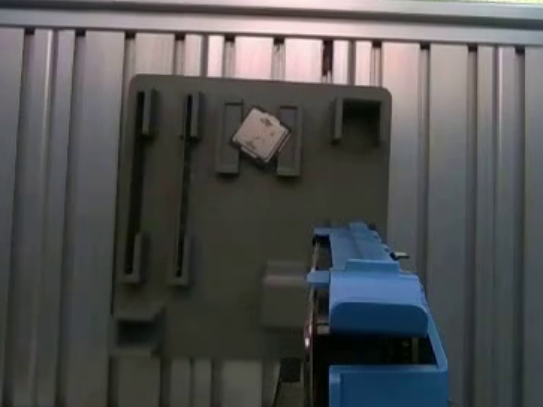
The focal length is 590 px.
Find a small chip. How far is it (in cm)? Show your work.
Pixel: (262, 135)
Edges: (248, 155), (274, 116)
Apparent span = √((274 − 248)² + (155 − 116)²) = 47 px
Actual span ≈ 3.6 cm
Depth = focal length × actual span ÷ apparent span = 590 × 3.6 ÷ 47 = 45.2 cm
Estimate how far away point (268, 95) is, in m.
0.465
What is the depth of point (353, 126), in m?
0.469
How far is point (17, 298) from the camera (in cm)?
45.7
